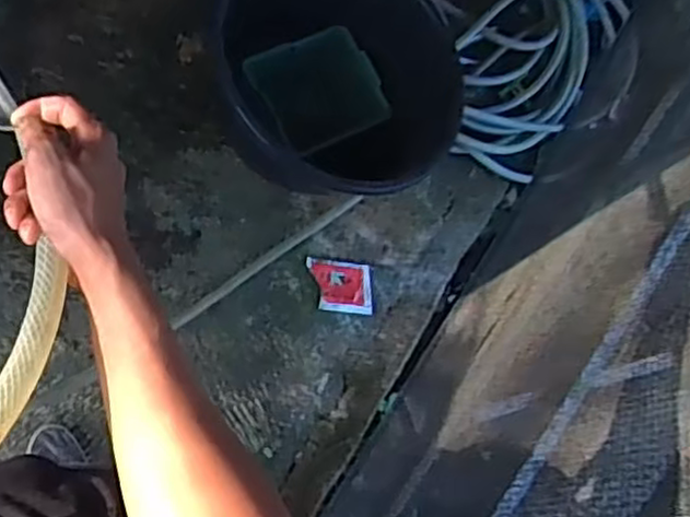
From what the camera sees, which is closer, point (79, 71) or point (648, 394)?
point (648, 394)

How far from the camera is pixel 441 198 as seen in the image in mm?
1927

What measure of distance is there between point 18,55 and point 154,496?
4.340 feet

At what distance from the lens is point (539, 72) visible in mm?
2166

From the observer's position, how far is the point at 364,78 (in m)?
1.758

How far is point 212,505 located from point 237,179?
127.3 cm

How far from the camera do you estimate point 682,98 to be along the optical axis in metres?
2.277

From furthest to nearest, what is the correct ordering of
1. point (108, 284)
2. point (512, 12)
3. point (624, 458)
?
point (512, 12) → point (624, 458) → point (108, 284)

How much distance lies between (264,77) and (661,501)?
4.175 feet

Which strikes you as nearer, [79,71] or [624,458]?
[624,458]

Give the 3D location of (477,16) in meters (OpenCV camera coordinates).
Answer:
(0.312, -0.603, 2.121)

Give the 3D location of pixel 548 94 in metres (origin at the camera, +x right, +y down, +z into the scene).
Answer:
(0.501, -0.413, 2.174)

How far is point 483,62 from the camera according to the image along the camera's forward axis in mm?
2149

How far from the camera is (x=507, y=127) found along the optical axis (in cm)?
209.5

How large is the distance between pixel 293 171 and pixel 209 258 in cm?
28.5

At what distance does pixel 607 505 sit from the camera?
63.2 cm

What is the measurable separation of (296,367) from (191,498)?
1.189 m

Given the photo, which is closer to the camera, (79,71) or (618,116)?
(79,71)

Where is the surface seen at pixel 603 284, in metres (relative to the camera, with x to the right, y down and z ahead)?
(0.324, 0.039, 1.078)

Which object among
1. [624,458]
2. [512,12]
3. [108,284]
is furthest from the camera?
[512,12]

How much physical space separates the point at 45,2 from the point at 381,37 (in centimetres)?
70.9

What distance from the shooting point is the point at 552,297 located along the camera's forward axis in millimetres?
1166

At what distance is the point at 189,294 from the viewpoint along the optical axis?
4.942 feet
